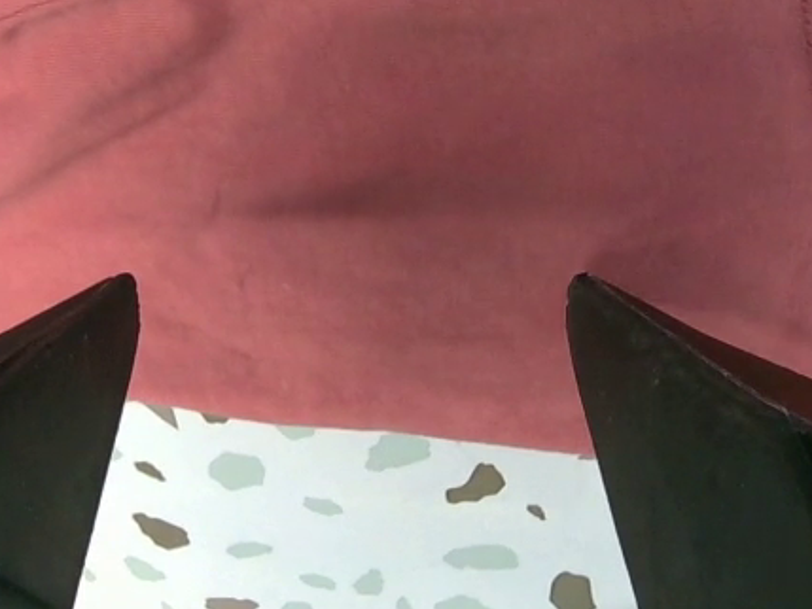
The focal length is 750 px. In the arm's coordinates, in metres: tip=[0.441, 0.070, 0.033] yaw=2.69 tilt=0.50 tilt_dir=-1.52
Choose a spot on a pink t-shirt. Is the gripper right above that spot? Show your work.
Pink t-shirt: at (345, 40)
Going straight down, the gripper lands at: (373, 247)
Offset right in the picture ~ -0.005 m
Offset up in the picture ~ 0.047 m
Picture right, in the arm's axes = (cos(yaw), sin(yaw)) = (cos(2.69), sin(2.69)) = (-0.900, 0.436)
Picture up, in the arm's axes = (-sin(yaw), cos(yaw)) = (-0.436, -0.900)
Move = offset right * picture right + offset up * picture up = -0.005 * (-0.900, 0.436) + 0.047 * (-0.436, -0.900) = (-0.016, -0.044) m
Goal = tip + move = (0.441, 0.070) + (-0.016, -0.044) = (0.425, 0.026) m
Distance to move = sqrt((-0.016)**2 + (-0.044)**2) = 0.047 m
Lined up (within 0.02 m)? 0.047 >= 0.02, so no
